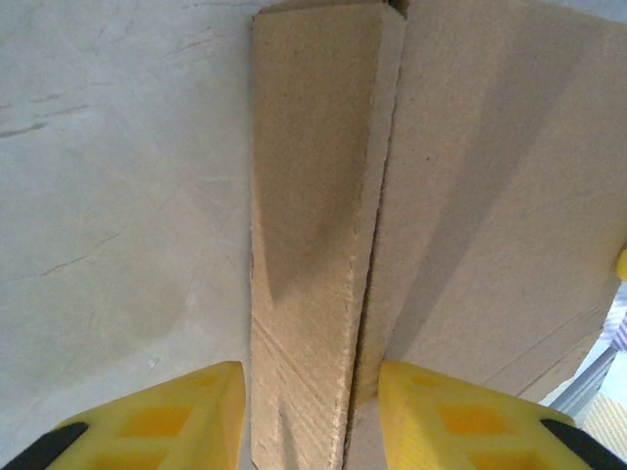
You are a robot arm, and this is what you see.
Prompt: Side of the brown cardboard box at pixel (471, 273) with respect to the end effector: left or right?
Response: Right

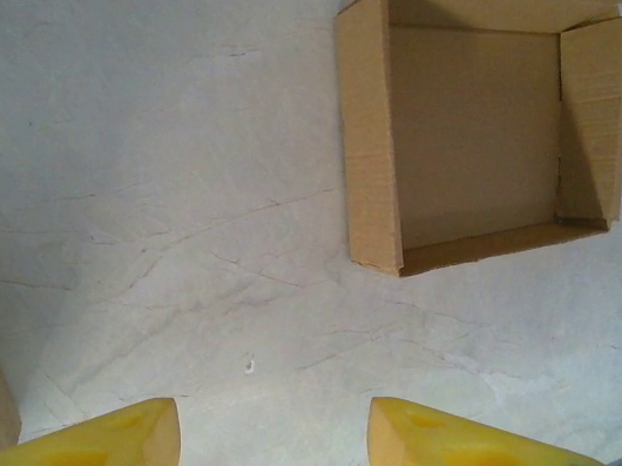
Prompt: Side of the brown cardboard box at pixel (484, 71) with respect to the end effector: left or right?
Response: Right

